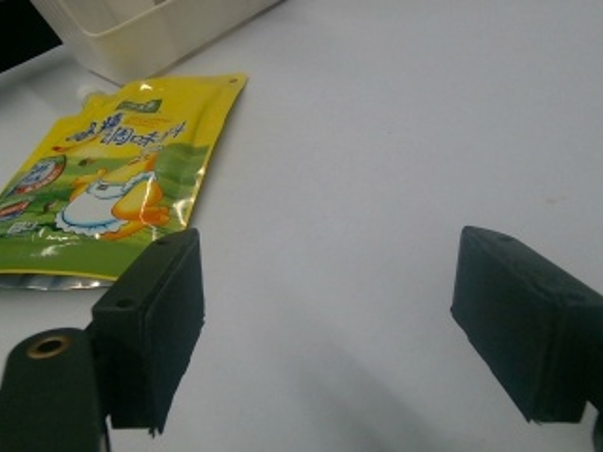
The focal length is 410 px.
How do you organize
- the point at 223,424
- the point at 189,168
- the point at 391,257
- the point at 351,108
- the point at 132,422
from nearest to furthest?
the point at 132,422 → the point at 223,424 → the point at 391,257 → the point at 189,168 → the point at 351,108

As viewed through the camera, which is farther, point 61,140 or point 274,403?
point 61,140

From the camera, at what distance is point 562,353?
2.66 inches

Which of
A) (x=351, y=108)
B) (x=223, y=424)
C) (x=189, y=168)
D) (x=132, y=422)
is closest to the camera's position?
(x=132, y=422)

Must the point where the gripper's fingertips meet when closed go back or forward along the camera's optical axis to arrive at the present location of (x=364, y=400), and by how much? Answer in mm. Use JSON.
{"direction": "forward", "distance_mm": 26}

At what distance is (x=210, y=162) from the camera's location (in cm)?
25.3

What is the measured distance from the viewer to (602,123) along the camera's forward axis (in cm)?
20.0

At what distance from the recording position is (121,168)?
0.241 metres

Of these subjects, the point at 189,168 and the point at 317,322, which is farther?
the point at 189,168

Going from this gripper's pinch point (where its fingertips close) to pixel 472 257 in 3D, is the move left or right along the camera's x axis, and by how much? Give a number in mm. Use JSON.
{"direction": "right", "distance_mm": 31}

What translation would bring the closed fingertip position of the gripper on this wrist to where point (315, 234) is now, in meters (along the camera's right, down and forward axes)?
(0.000, -0.003, 0.081)

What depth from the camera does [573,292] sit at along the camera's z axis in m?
0.069

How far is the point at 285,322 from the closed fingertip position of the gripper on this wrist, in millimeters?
63

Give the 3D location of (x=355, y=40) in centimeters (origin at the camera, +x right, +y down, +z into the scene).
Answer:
(4.2, -14.6, 32.1)

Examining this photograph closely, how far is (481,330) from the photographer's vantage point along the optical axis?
0.289 feet

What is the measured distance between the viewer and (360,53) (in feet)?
1.002

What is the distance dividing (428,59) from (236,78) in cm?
14.4

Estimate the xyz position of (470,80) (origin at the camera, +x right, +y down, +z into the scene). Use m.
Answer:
(0.103, -0.089, 0.250)

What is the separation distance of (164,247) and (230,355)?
8.5 cm

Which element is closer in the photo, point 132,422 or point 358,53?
point 132,422

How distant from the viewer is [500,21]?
11.38 inches

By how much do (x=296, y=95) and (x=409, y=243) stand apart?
155 mm

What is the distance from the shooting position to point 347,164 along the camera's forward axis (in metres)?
0.222

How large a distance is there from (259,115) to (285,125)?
0.026 m

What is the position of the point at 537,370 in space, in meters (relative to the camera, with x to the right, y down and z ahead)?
(0.040, 0.025, 0.070)

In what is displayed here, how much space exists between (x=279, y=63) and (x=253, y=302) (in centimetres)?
22.1

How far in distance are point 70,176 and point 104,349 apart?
215mm
